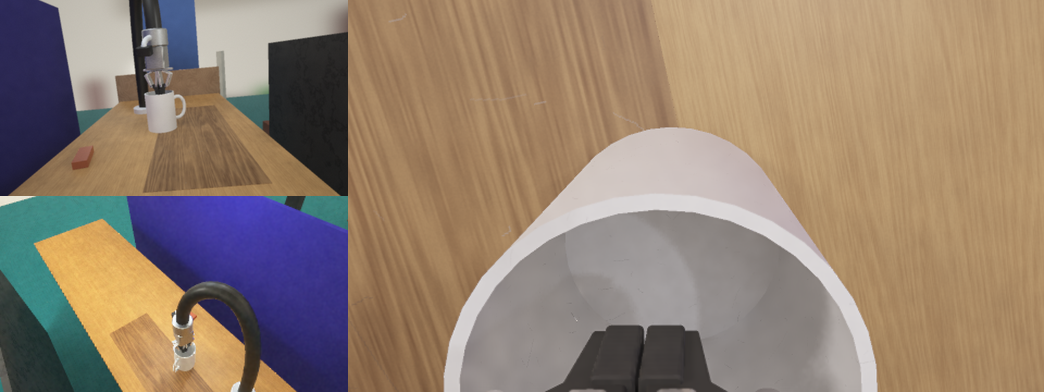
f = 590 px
Input: Give the depth of the mug near <665, 277> relative to the camera. (Unit: cm)
Output: 22.0
Input: How much distance lies between point <408, 9> and point <822, 175>, point to point? (Unit: cm)
Output: 15.5
Input: what depth is point <703, 119> at
(Unit: cm)
Output: 21.2
Input: how far away is point <822, 175> from the camera in this shot
(Unit: cm)
Output: 21.7
